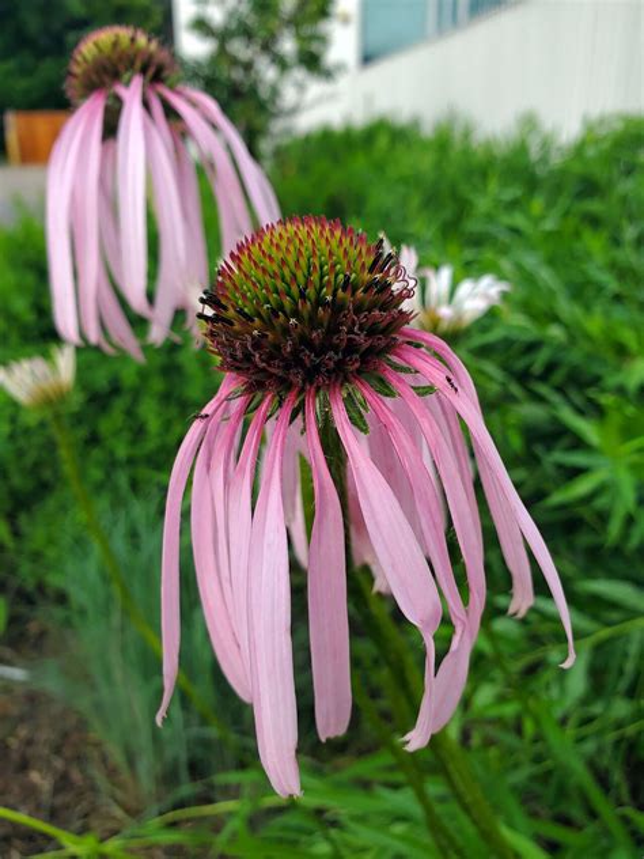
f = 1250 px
Work out how far the white daisy flower near [447, 296] is from the camera's viewpoint. I need it in centimetres. Format: JSON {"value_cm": 35.7}
Is point [310, 290] further back in the scene than the drooping pink petal near [273, 624]? Format: JSON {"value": true}
Give the depth of point [379, 260] relative to the camera. I need it in centimetres. Format: JSON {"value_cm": 23.2}
please estimate depth for point [125, 61]
I need it in centimetres. Format: JSON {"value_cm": 34.9}
Measure the drooping pink petal near [273, 624] to the white daisy flower near [447, 296], straight line. I need it in centimetres. Format: JSON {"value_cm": 18.1}
Estimate depth: point [353, 340]. I need it in centimetres. Format: JSON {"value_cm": 21.9}
How far do you reckon point [379, 260] is from point [125, 61] (centimetres)? Format: JSON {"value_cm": 15.2}
Please estimate how far point [310, 290] lies from point [353, 340]. I need it in centimetres. Format: JSON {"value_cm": 1.6}
